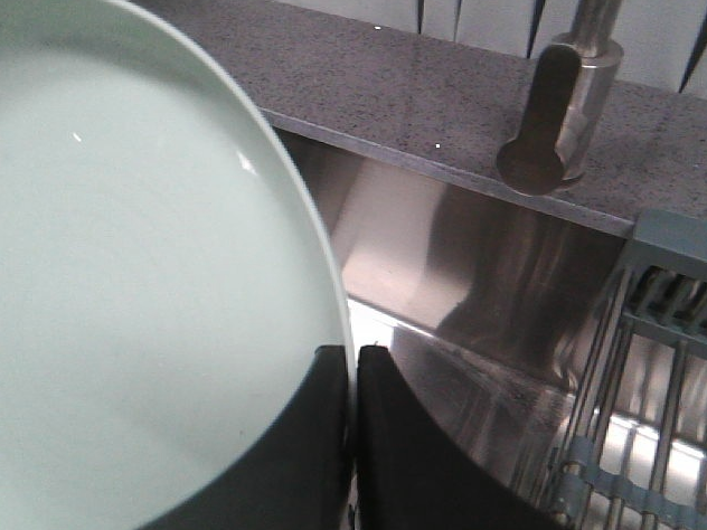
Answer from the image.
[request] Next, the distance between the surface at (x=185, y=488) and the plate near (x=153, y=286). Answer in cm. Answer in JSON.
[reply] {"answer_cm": 5.6}
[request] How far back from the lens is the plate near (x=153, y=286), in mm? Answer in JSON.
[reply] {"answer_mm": 159}
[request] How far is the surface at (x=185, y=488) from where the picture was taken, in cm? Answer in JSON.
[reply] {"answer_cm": 15.3}
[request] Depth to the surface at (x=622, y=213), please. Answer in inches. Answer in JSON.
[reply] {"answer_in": 14.6}
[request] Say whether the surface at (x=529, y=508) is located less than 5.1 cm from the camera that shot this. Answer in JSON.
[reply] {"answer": false}
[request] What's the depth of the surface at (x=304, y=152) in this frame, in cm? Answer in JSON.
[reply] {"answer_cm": 42.8}
